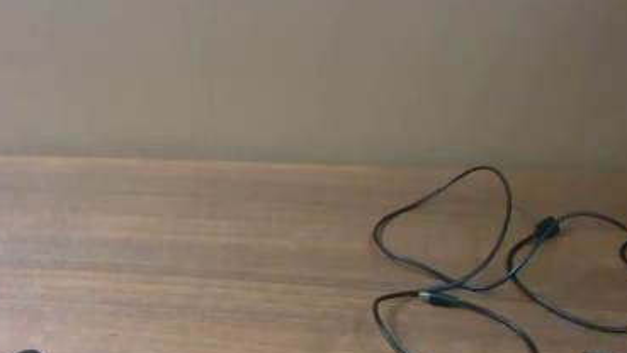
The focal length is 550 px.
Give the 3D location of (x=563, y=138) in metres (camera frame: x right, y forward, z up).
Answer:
(0.279, 0.610, 0.043)

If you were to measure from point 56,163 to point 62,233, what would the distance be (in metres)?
0.180

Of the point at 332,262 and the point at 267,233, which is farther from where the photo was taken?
the point at 267,233

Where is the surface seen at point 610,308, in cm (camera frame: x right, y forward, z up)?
(21.5, 39.2, -9.5)

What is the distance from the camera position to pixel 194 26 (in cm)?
60.7

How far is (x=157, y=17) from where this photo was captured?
60.9 centimetres

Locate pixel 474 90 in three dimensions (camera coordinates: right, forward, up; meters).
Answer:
(0.177, 0.600, 0.094)

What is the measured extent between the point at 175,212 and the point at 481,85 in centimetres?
34.9

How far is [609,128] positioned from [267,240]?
0.397m

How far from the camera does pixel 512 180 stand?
1.915 ft

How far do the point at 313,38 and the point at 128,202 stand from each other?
261mm

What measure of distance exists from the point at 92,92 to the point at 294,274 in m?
0.372

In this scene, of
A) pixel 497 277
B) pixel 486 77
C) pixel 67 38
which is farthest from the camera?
pixel 67 38

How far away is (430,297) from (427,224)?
11.0cm

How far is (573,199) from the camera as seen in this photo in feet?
1.784

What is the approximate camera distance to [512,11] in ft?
1.834

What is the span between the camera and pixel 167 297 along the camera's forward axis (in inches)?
16.58

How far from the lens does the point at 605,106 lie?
0.589 metres

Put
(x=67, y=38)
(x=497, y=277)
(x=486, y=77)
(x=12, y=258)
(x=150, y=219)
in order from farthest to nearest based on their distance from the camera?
1. (x=67, y=38)
2. (x=486, y=77)
3. (x=150, y=219)
4. (x=12, y=258)
5. (x=497, y=277)

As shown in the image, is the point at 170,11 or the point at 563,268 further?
the point at 170,11

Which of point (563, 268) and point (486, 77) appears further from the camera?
point (486, 77)

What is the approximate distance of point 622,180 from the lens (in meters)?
0.575

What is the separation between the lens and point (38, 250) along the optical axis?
488mm
